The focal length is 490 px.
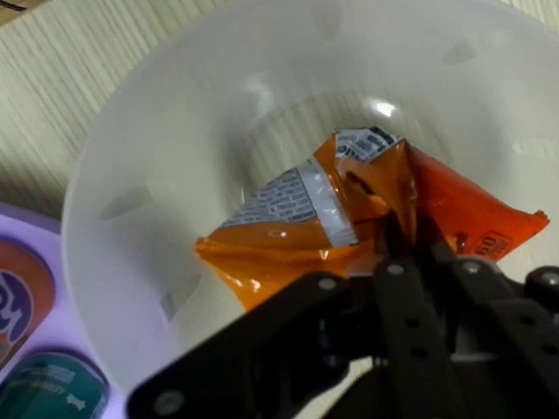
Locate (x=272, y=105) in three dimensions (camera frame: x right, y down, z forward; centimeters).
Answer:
(-0.3, -4.8, 22.7)

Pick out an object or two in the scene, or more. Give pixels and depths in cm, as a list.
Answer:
- orange snack bag [267, 233]: 16.5 cm
- translucent white bowl [108, 129]: 15.7 cm

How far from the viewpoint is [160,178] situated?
0.210 metres

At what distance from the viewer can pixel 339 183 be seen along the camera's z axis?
0.164 meters

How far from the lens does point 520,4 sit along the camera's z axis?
203mm

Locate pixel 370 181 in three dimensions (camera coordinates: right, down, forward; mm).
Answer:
(30, -9, 158)

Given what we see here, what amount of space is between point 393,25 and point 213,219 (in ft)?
0.412

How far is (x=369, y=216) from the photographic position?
15.9cm

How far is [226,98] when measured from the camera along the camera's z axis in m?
0.213

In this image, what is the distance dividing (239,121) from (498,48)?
115 mm

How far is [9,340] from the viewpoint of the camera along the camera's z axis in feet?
0.779

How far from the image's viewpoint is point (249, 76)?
20.8cm

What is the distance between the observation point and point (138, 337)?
207 mm

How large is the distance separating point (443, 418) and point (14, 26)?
236 mm

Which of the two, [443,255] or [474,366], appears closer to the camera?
[474,366]

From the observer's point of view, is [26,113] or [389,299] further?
[26,113]

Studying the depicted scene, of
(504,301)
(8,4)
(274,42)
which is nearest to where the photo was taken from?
(504,301)
